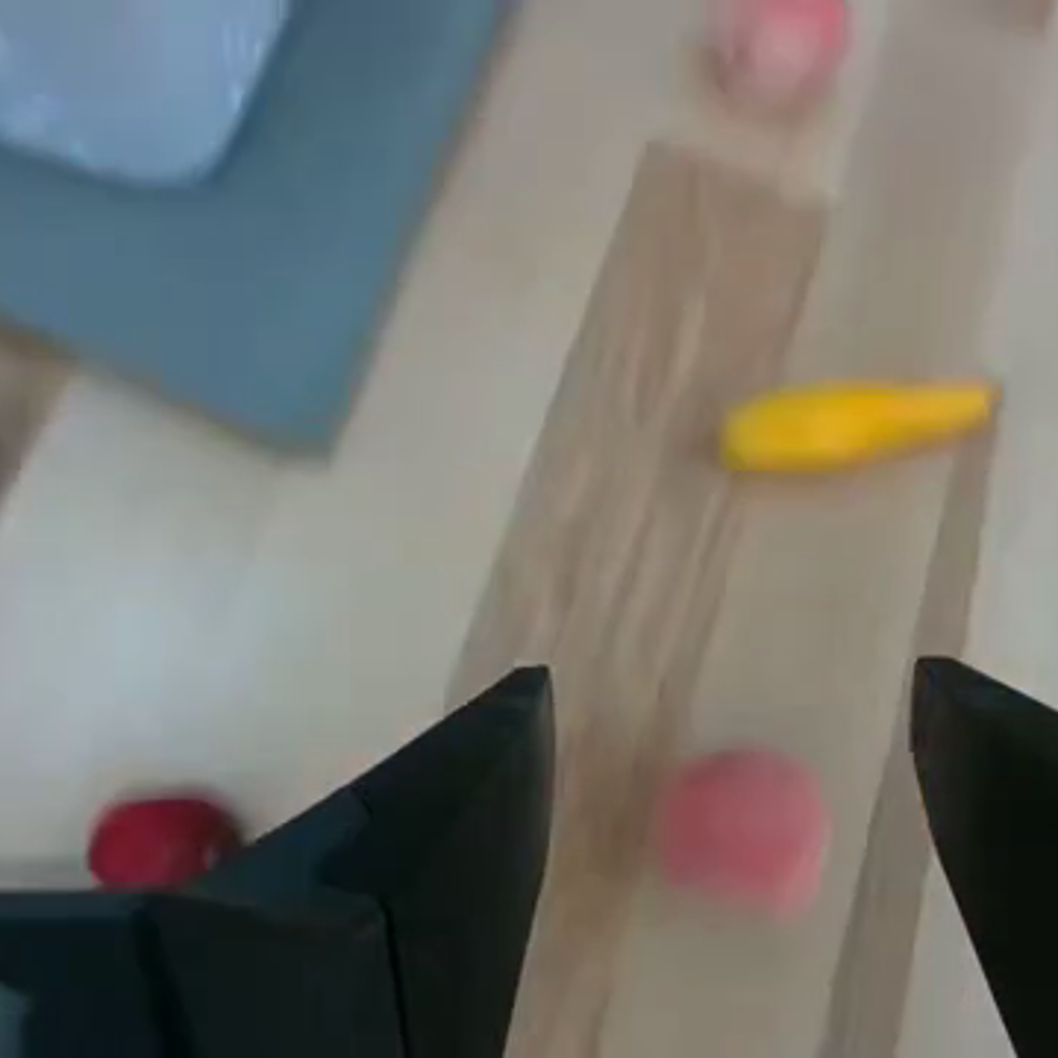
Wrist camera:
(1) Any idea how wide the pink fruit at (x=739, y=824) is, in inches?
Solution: Roughly 1.3 inches.
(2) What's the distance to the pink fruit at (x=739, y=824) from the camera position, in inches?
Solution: About 6.8 inches from the camera.
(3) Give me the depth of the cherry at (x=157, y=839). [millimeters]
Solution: It's roughly 157 millimeters from the lens.
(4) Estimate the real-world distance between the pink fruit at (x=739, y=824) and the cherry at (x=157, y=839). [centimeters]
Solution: Best guess: 10.0 centimeters.
